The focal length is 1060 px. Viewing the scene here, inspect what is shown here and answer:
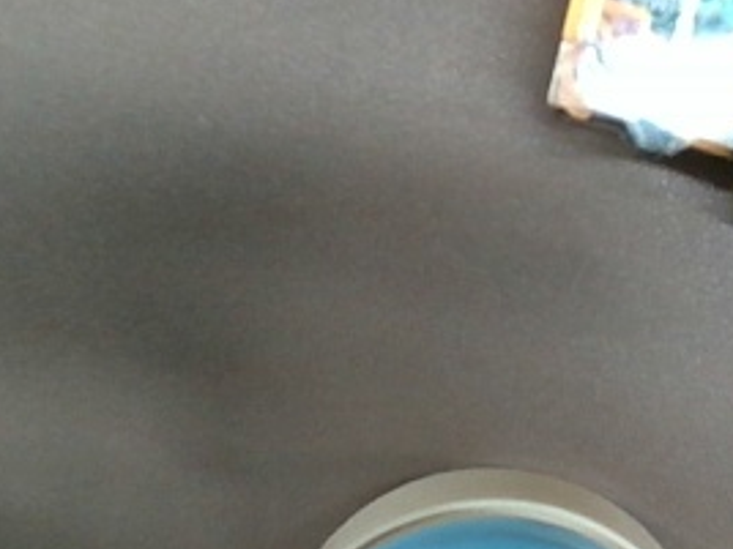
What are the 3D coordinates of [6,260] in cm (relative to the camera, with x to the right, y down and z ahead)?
(-4.9, -0.2, 15.8)

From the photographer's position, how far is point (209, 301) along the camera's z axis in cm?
15.5

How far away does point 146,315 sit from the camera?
0.156 metres

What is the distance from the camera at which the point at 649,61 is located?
118 millimetres

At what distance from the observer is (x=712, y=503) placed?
147 mm

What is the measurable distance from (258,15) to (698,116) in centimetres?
6.4

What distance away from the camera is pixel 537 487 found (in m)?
0.146

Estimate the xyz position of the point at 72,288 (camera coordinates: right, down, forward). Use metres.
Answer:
(-0.040, 0.002, 0.157)

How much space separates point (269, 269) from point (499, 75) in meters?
0.042

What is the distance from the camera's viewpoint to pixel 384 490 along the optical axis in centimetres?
15.4

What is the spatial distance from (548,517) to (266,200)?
5.8cm

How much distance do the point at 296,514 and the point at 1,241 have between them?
0.184 feet

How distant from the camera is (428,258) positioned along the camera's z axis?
15.0cm

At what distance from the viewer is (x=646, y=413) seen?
0.484 ft

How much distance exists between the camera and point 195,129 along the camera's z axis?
6.00 inches

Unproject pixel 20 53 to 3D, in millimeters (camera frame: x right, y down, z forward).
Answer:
(-46, -30, 155)

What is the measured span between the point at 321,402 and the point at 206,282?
0.076 feet
